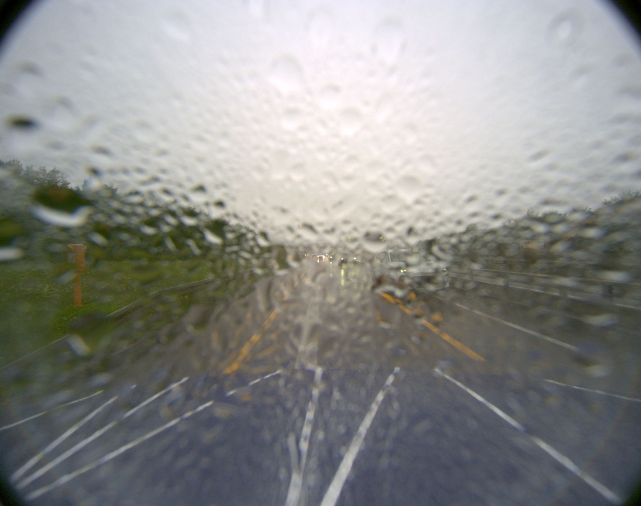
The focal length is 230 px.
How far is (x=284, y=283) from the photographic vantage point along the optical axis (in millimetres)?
12338

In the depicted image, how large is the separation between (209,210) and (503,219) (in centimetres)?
6624

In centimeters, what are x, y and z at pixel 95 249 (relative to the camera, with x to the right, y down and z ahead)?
(-3043, -75, 3027)

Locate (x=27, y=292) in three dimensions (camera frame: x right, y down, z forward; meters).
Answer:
(-10.28, 1.30, 7.87)

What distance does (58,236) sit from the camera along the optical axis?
27.6 meters

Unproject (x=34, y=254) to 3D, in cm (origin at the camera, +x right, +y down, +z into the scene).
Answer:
(-3222, -7, 2528)

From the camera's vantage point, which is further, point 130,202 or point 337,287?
point 130,202

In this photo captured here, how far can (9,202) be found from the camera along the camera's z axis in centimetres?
2347

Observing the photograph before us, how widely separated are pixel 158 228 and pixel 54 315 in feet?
134

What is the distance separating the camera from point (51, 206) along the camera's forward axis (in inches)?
1170

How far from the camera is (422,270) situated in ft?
25.9

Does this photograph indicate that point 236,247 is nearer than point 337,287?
No

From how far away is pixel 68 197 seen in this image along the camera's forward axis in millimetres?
31758

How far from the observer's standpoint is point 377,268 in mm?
9788

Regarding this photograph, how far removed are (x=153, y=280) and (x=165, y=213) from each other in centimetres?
4197

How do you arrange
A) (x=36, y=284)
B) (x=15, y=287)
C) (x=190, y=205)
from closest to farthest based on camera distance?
1. (x=36, y=284)
2. (x=15, y=287)
3. (x=190, y=205)

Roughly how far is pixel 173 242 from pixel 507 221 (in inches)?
2584

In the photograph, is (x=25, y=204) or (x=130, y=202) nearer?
(x=25, y=204)

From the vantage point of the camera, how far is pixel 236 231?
6285 cm

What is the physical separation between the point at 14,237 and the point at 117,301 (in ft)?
96.7

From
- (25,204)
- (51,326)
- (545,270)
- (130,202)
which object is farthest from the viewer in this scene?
(130,202)

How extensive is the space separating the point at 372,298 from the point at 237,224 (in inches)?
2360

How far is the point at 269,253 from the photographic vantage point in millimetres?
72055
